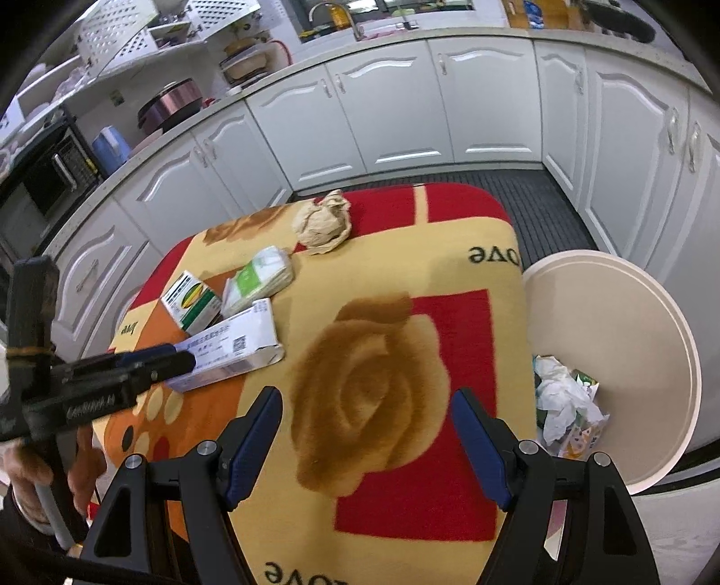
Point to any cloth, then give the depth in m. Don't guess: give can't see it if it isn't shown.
<405, 270>, 0.215 meters
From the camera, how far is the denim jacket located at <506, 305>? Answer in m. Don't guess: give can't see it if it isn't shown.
can't see it
